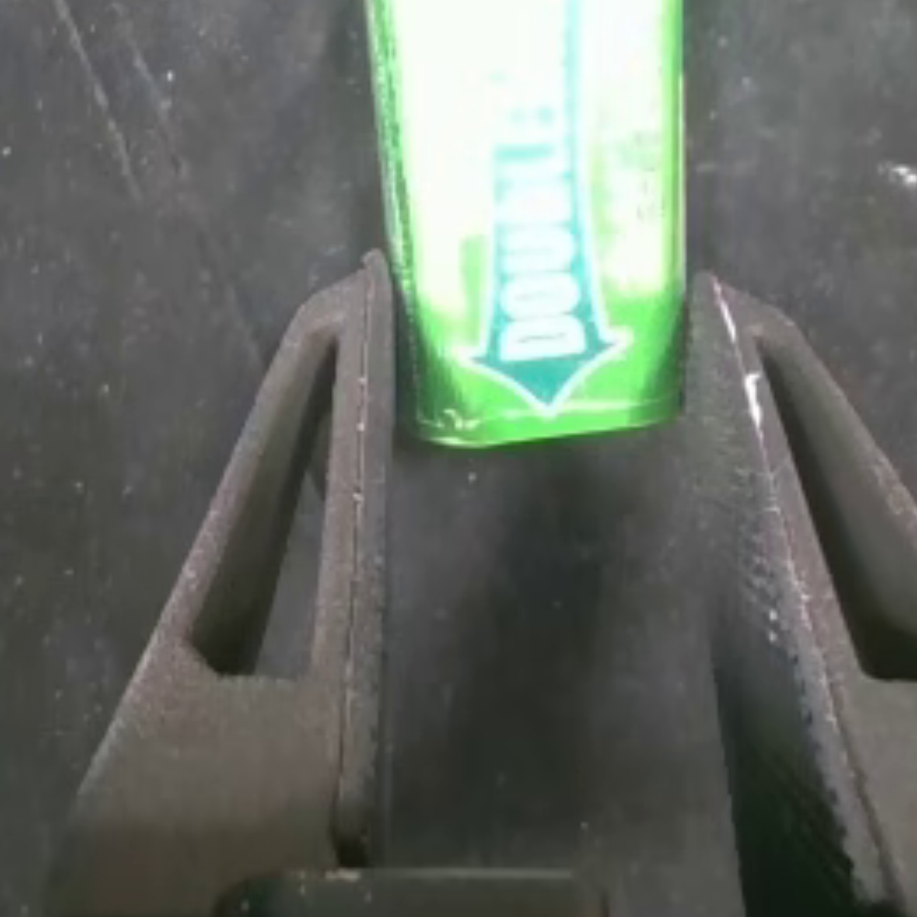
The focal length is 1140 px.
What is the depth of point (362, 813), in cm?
7.3
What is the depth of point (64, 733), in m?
0.14
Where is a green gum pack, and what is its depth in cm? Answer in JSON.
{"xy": [516, 82], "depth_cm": 10.8}
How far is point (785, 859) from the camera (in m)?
0.08
